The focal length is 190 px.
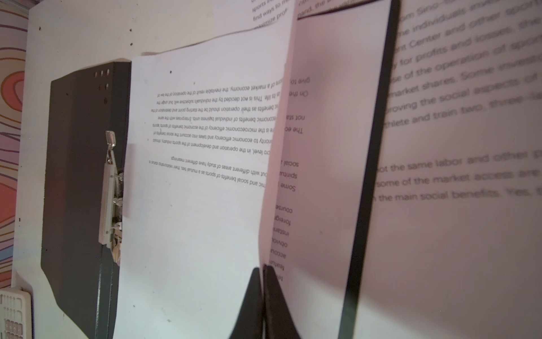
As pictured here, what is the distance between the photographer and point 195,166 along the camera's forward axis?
0.493 feet

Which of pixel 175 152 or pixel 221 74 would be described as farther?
pixel 175 152

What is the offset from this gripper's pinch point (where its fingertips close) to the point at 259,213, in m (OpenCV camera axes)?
(-0.001, -0.024, 0.028)

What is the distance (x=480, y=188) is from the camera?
0.246 ft

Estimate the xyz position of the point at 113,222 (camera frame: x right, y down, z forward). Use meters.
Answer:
(-0.153, 0.051, 0.196)

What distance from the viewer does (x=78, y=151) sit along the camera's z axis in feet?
0.837

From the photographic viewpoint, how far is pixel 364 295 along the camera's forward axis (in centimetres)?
9.4

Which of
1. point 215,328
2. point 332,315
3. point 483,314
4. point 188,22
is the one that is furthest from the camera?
point 188,22

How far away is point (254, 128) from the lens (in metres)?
0.124

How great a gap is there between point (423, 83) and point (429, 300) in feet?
0.292

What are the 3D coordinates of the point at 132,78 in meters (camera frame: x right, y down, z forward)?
(-0.134, -0.089, 0.196)

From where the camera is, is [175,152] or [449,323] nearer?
[449,323]

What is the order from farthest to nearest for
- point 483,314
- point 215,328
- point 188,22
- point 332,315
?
1. point 188,22
2. point 215,328
3. point 332,315
4. point 483,314

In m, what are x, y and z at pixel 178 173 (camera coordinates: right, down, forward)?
(-0.070, 0.003, 0.160)

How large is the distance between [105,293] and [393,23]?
0.336 m

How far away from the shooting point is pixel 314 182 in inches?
4.15

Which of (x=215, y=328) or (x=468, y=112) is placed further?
(x=215, y=328)

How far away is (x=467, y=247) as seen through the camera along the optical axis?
77mm

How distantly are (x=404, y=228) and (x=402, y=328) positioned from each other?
43 millimetres

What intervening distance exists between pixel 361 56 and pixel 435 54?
29mm

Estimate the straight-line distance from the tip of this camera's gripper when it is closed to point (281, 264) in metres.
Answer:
0.024

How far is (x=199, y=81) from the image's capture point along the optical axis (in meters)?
0.150

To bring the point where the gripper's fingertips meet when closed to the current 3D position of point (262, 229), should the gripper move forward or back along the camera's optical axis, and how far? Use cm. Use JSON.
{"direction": "forward", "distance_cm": 2.6}

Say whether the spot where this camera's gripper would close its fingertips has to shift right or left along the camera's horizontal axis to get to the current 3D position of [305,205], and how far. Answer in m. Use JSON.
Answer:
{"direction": "right", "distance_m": 0.026}

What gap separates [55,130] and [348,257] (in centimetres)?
44.3

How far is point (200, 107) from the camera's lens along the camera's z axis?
14.9 cm

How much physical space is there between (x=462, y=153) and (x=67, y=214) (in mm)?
413
